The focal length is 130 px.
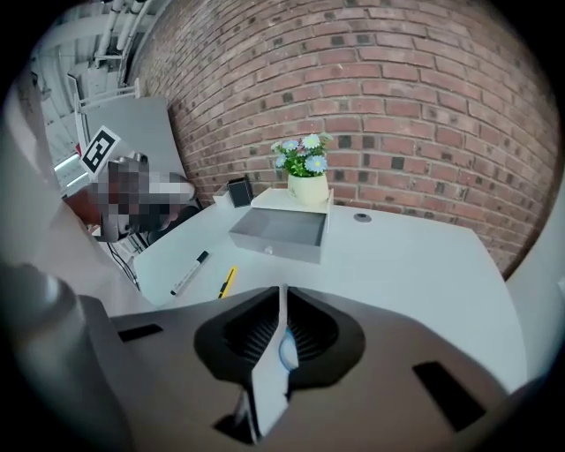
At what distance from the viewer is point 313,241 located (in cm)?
33.6

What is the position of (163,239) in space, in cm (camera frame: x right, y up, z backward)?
(-52.1, -6.7, -45.8)

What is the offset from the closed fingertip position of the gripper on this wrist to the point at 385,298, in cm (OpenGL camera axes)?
(19.0, -8.2, -8.1)

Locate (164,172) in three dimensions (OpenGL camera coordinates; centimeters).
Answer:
(-73.4, 31.7, -62.4)

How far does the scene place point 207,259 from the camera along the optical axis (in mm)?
340

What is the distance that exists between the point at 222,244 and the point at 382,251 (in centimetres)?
44.5

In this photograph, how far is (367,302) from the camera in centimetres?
19.3

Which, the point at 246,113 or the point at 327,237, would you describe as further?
the point at 246,113

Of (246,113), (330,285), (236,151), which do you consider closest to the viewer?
(330,285)

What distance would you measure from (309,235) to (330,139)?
26.0cm

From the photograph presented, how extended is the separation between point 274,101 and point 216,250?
0.55 m

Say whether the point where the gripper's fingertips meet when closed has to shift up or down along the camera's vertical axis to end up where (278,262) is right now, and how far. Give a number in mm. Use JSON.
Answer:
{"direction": "down", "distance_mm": 37}

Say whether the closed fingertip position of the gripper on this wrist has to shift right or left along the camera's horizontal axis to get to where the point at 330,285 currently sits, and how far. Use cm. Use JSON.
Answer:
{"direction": "right", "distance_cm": 9.6}

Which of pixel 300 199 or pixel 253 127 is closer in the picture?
pixel 300 199

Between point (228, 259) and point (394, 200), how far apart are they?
575 millimetres

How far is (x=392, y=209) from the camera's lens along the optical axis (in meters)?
0.41

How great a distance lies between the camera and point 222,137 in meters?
0.56

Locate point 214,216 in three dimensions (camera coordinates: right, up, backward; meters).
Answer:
(-0.320, 0.034, -0.566)

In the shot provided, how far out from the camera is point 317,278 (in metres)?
0.25

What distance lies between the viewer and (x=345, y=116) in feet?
1.08

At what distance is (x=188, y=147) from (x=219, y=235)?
750 mm

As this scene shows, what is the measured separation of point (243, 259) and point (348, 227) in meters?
0.31

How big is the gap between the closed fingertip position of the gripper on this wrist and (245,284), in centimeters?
18.8

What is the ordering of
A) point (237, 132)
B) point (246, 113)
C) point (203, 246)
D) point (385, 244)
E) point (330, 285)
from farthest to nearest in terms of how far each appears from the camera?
1. point (237, 132)
2. point (246, 113)
3. point (203, 246)
4. point (385, 244)
5. point (330, 285)

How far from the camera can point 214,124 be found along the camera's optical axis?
0.54 meters

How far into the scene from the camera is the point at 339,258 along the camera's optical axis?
0.29m

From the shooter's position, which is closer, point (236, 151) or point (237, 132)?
point (237, 132)
